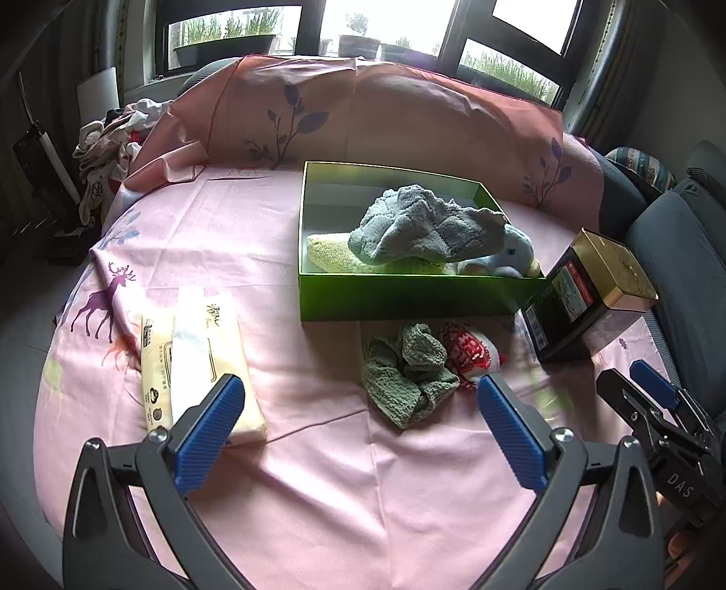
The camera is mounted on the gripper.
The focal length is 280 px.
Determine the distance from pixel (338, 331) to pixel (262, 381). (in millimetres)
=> 89 millimetres
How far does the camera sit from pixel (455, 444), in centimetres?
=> 21.3 centimetres
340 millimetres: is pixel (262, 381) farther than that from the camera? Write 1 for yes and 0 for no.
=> 0
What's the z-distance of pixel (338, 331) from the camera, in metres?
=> 0.272 metres
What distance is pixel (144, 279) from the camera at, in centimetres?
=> 25.4 centimetres
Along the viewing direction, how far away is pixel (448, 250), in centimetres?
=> 25.9 centimetres
